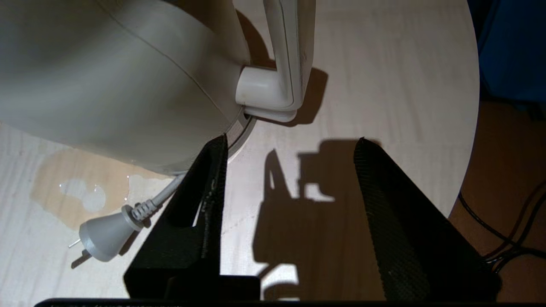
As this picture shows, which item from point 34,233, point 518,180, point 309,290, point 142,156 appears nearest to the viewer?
point 142,156

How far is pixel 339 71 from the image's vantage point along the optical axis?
240 mm

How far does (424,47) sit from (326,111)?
0.333 ft

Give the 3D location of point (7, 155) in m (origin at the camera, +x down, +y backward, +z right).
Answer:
(0.001, -0.269, -0.265)

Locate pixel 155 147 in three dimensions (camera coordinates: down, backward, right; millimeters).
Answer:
(-5, -165, -72)

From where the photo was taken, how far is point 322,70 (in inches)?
9.57

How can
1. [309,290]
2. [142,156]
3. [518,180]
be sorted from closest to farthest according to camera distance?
1. [142,156]
2. [309,290]
3. [518,180]

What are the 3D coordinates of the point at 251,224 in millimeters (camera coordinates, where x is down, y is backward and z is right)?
(57, -225, -19)

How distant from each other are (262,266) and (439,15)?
26.4 centimetres

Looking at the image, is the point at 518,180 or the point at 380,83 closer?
the point at 380,83

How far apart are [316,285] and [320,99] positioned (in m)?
0.151

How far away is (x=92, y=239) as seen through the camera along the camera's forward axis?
0.690ft

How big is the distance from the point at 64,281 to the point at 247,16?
294 mm

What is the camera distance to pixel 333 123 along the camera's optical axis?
0.231 m

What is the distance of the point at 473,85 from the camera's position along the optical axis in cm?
22.3

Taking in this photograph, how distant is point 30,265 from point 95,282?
0.220 ft

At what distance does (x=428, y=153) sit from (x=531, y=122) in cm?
45.1

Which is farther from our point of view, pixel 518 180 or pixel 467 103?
pixel 518 180

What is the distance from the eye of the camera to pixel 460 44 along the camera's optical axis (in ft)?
0.760

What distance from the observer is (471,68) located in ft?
0.742

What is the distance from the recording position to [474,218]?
48.0 centimetres

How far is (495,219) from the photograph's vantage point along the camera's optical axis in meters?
0.478

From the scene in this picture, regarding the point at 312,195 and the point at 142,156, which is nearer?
the point at 142,156
